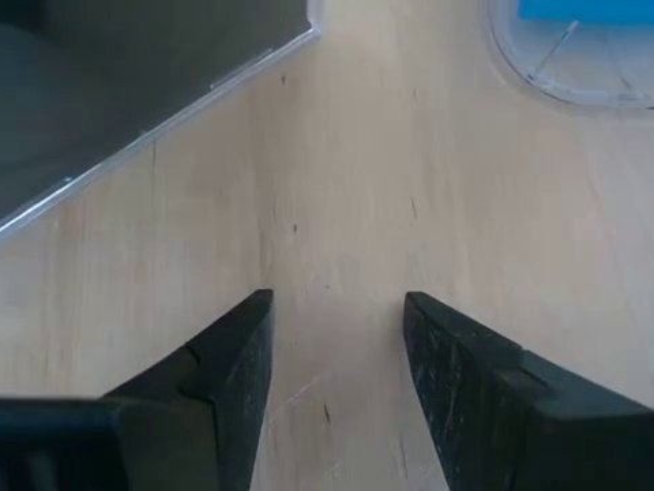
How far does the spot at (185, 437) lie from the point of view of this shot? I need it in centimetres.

It's 5.0 cm away.

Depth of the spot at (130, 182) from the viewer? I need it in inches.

The camera is 4.7 in from the spot at (130, 182).

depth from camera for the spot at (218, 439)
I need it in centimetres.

About 6.3 cm.

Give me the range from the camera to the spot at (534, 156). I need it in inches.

I'd say 5.2 in.

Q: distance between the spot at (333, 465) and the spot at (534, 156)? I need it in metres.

Just about 0.102 m.

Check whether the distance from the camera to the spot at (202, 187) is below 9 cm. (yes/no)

No

